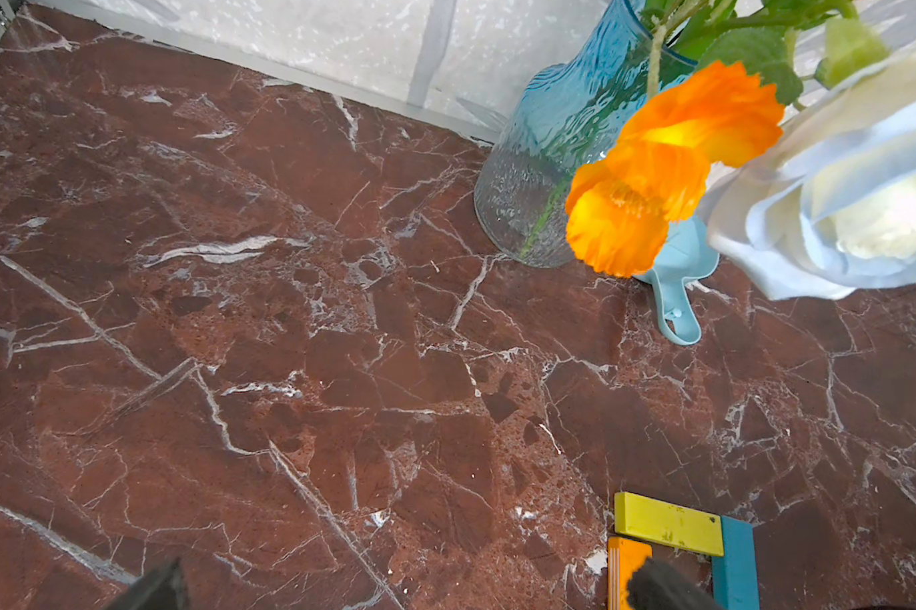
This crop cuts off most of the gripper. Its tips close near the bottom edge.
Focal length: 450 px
Relative to the jaws, the side-to-side position of the yellow bar at (668, 523) is 20.4 centimetres right.
To bring the tool in line with the teal bar at (734, 573), nudge it right.
Counting only the direction the gripper points, the teal bar at (734, 573) is ahead of the jaw tips by 17.1 centimetres.
The fingertips would draw level with the yellow bar at (668, 523) after a forward move of 18.9 centimetres.
